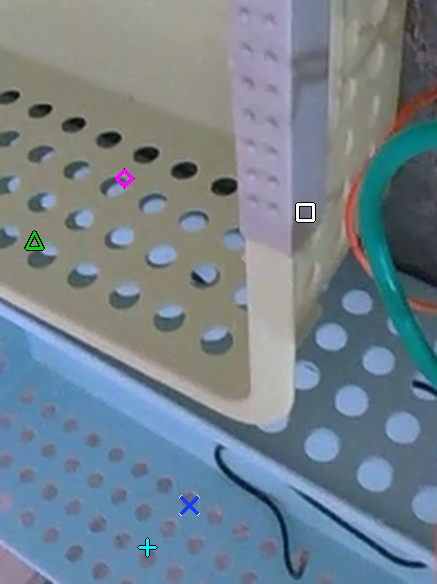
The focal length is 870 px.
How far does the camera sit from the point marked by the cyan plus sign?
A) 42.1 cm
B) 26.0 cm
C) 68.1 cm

A

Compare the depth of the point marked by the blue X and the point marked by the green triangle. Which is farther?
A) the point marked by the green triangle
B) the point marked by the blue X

B

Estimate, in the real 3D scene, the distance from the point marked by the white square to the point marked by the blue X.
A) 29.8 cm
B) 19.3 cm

A

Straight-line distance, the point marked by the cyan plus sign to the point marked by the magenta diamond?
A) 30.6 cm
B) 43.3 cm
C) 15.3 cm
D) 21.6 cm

D

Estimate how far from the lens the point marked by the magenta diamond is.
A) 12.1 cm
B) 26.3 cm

B

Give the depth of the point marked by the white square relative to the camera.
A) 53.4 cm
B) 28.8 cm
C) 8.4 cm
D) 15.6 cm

D

